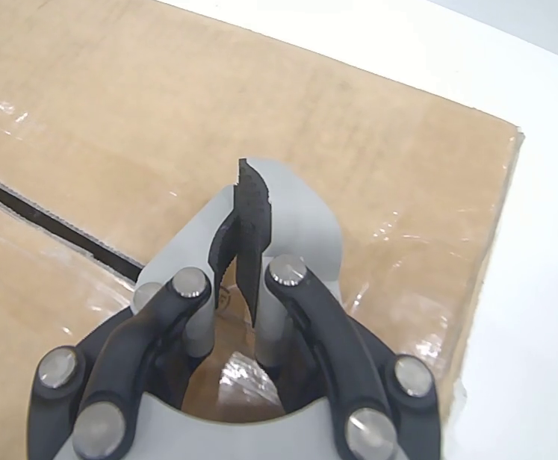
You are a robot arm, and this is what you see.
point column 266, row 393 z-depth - 11.5 centimetres
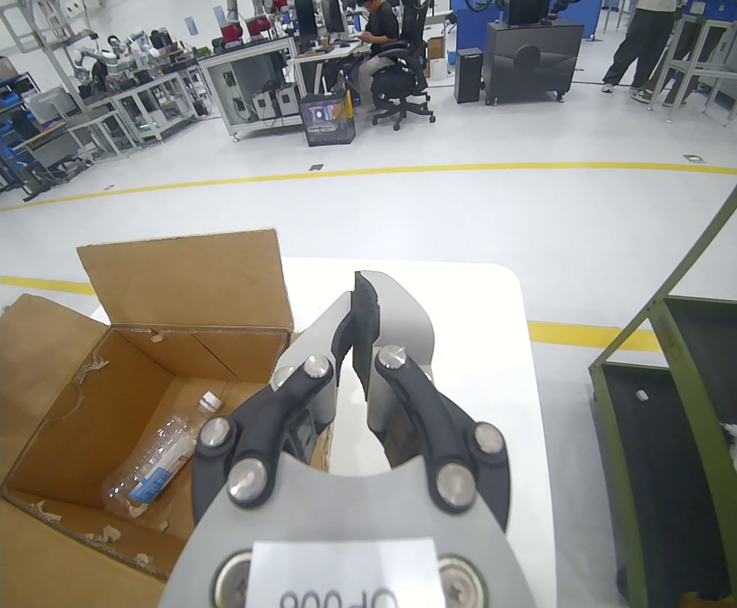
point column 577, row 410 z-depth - 91.7 centimetres
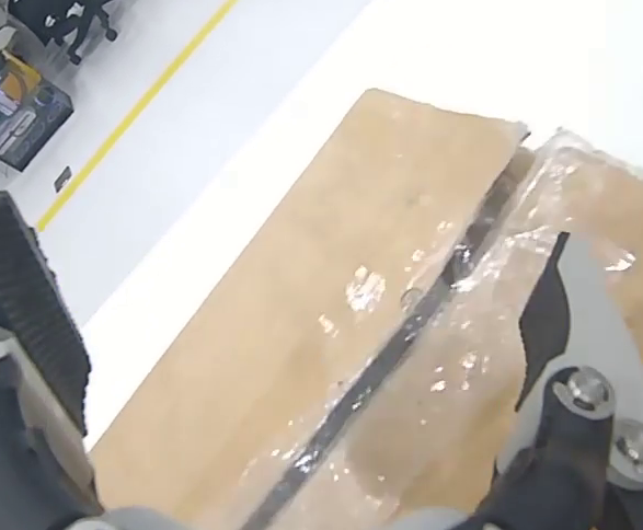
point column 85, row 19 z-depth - 288.4 centimetres
